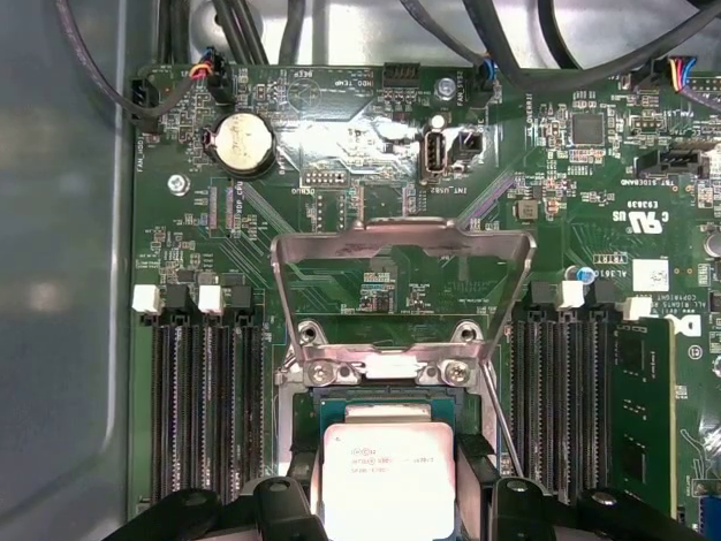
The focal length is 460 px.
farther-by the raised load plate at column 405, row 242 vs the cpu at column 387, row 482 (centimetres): 2.3
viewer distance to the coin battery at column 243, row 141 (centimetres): 15.8
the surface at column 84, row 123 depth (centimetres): 14.0
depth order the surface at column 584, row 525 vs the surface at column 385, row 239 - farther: surface at column 385, row 239
